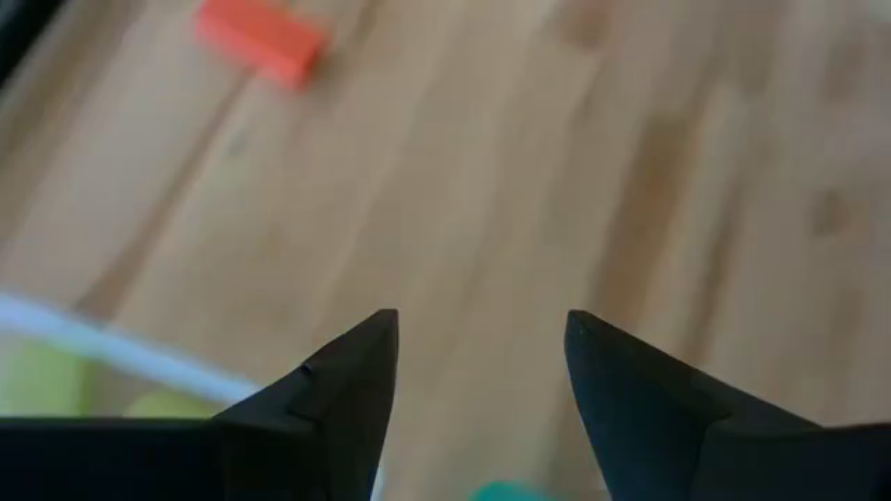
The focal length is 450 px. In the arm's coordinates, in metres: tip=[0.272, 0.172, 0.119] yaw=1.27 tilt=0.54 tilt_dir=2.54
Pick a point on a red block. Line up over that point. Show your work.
Red block: at (270, 39)
Where the gripper would land: (424, 332)
Error right in the image: about -0.085 m
Error up in the image: about 0.153 m
Image right, in the arm's axes = (cos(yaw), sin(yaw)) = (cos(1.27), sin(1.27)) = (0.296, 0.955)
Image up, in the arm's axes = (-sin(yaw), cos(yaw)) = (-0.955, 0.296)
Move = error right * image right + error up * image up = -0.085 * (0.296, 0.955) + 0.153 * (-0.955, 0.296) = (-0.171, -0.036) m
Goal = tip + move = (0.272, 0.172) + (-0.171, -0.036) = (0.101, 0.136) m
Length of the move = sqrt((-0.171)^2 + (-0.036)^2) = 0.175 m
Lined up already (within 0.02 m)? 0.175 >= 0.02, so no
